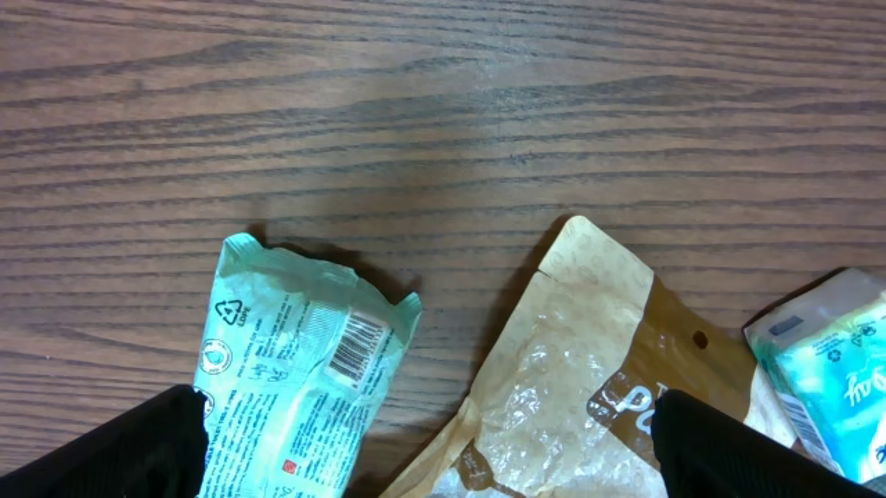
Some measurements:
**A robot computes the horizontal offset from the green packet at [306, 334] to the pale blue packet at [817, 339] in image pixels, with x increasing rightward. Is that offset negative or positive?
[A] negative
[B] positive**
B

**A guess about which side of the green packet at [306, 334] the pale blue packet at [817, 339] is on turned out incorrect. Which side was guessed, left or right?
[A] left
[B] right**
A

